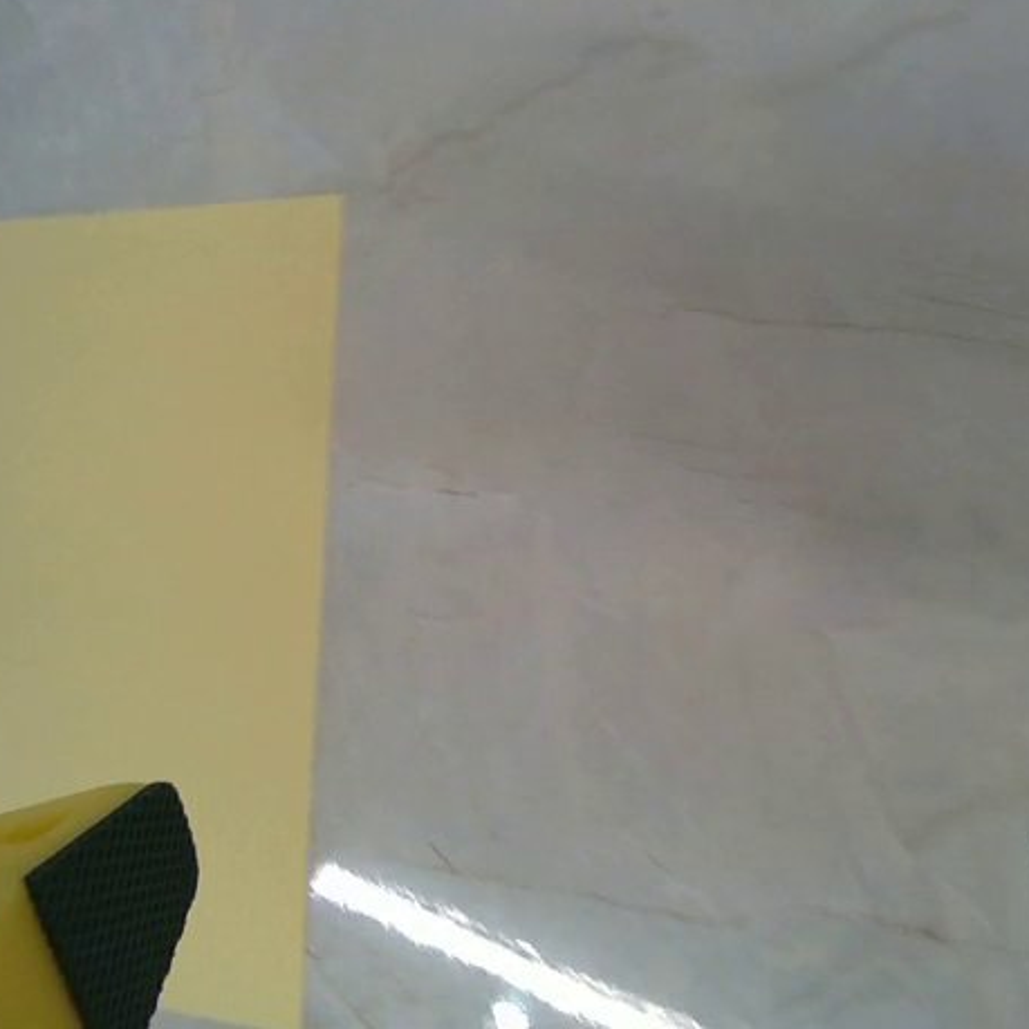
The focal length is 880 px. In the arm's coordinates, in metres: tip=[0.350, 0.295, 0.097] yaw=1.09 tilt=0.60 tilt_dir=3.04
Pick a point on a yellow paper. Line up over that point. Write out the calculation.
Yellow paper: at (115, 377)
Going straight down, the gripper lands at: (719, 711)
Gap right in the picture: about -0.148 m
Gap up in the picture: about 0.078 m
Picture right, in the arm's axes = (cos(yaw), sin(yaw)) = (cos(1.09), sin(1.09)) = (0.462, 0.887)
Picture up, in the arm's axes = (-sin(yaw), cos(yaw)) = (-0.887, 0.462)
Move = gap right * picture right + gap up * picture up = -0.148 * (0.462, 0.887) + 0.078 * (-0.887, 0.462) = (-0.138, -0.095) m
New position = tip + move = (0.350, 0.295) + (-0.138, -0.095) = (0.212, 0.200) m
Distance to move = sqrt((-0.138)^2 + (-0.095)^2) = 0.168 m
Already lined up (within 0.02 m)? 0.168 >= 0.02, so no
